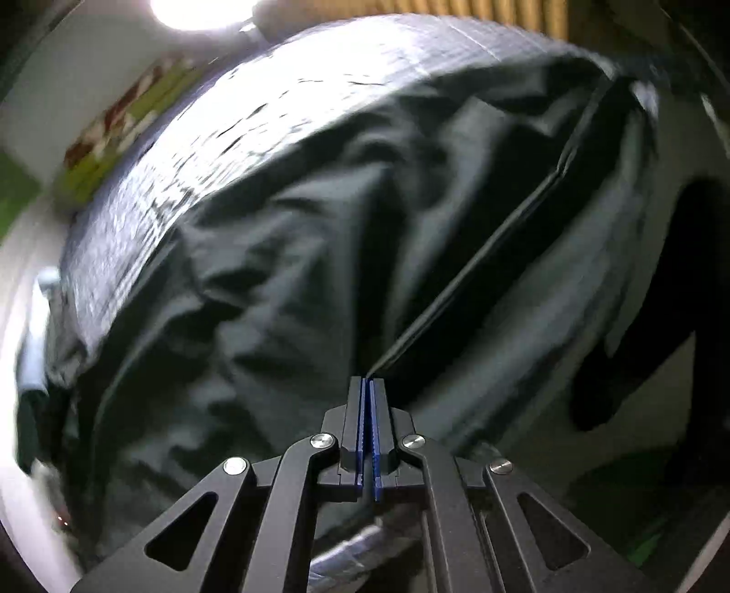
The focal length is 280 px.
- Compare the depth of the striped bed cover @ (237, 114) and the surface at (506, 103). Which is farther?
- the striped bed cover @ (237, 114)
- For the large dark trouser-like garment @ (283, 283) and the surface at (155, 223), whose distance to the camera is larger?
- The surface at (155, 223) is further.
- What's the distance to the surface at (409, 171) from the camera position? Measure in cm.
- It's about 15.3cm away.
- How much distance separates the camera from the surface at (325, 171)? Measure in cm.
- That's 17.2cm.
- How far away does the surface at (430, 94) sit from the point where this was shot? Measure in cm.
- 17.3cm.
